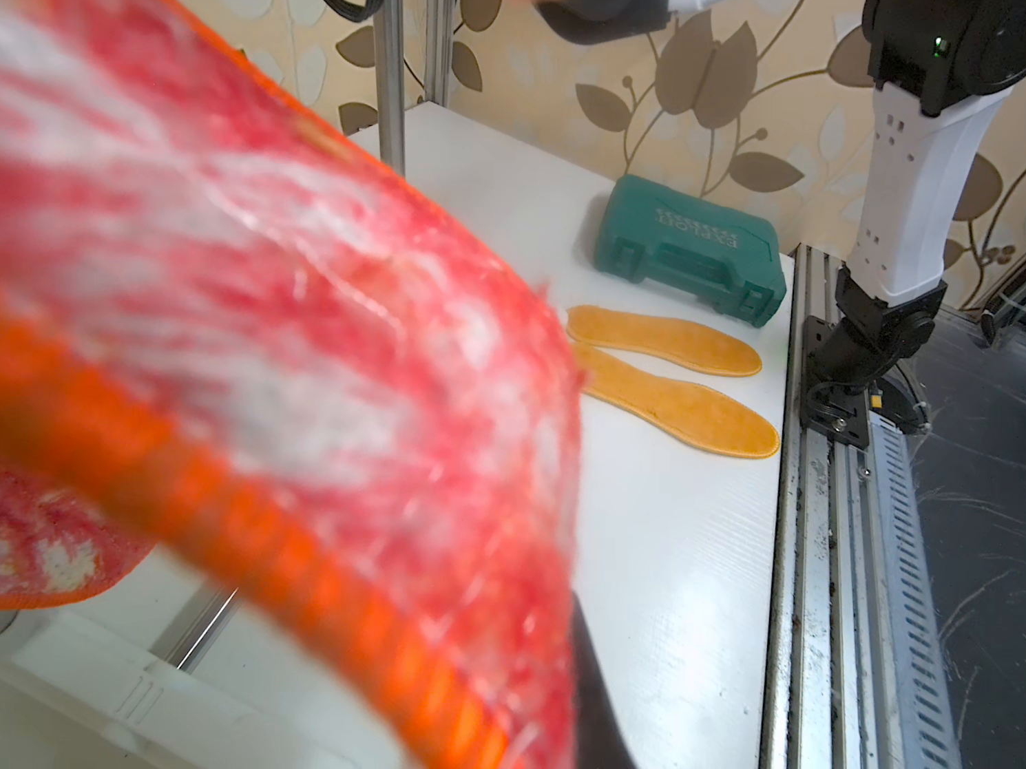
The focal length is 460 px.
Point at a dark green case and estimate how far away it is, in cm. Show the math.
Pixel: (674, 239)
Edges: (604, 217), (785, 281)
Size in the image = sqrt((785 - 604)^2 + (281 - 217)^2) = 192 px
Real size: about 24.1 cm
Distance = focal length * real size / size in the image = 460 * 24.1 / 192 = 57.7 cm
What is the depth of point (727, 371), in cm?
52.3
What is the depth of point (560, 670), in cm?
7.3
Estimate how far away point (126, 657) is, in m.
0.231
